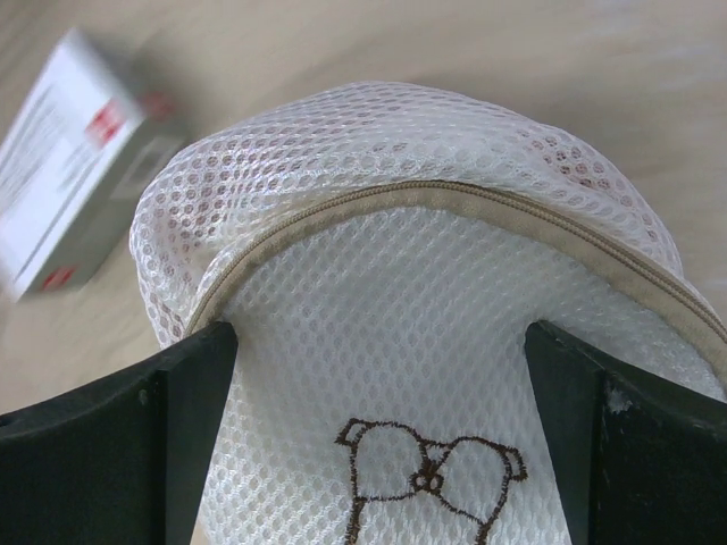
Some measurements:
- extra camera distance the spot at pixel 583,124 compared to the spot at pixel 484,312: 3.1 centimeters.
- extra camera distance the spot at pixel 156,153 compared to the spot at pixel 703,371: 10.1 centimeters.
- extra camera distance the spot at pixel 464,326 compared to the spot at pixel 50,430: 6.7 centimeters.
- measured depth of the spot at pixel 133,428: 9.1 centimeters.
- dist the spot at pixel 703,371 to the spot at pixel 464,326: 6.2 centimeters.
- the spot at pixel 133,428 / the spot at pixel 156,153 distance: 16.1 centimeters.
